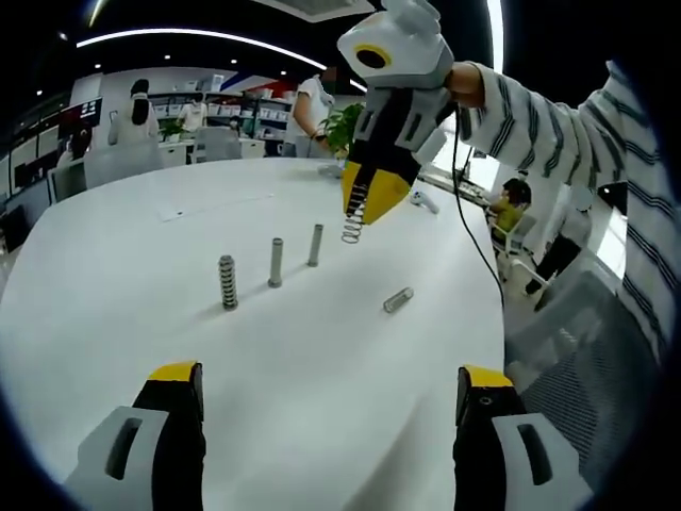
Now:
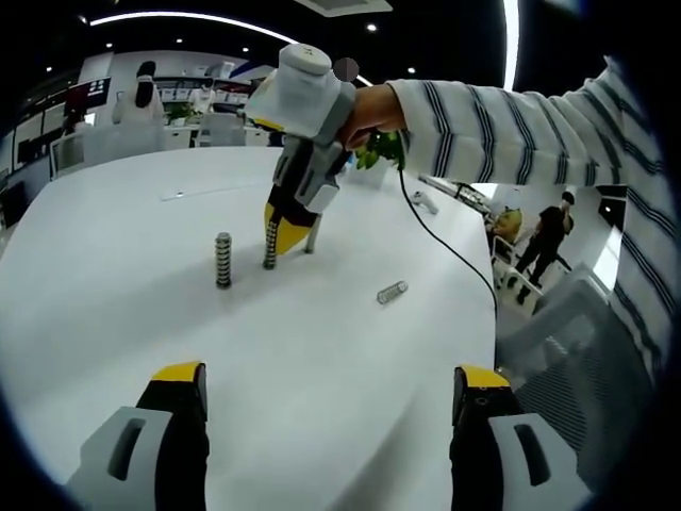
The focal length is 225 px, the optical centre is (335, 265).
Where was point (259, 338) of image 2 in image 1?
[269, 357]
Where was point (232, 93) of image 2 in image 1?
[224, 105]
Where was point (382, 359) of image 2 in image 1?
[392, 369]
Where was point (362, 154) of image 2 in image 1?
hidden
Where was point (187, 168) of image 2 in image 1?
[185, 186]
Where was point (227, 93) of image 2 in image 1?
[219, 106]
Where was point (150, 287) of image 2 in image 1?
[157, 313]
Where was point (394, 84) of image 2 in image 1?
moved
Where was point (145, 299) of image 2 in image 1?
[153, 325]
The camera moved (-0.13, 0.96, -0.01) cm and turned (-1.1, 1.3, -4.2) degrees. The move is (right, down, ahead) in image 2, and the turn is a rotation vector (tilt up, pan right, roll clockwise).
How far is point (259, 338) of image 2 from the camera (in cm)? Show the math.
Match in image 1: (269, 357)
Lens distortion: too large to triangulate
Depth by eye ~ 17.6 cm
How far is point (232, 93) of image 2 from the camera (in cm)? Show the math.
Match in image 1: (224, 105)
Lens distortion: too large to triangulate
Depth by eye ~ 382.9 cm
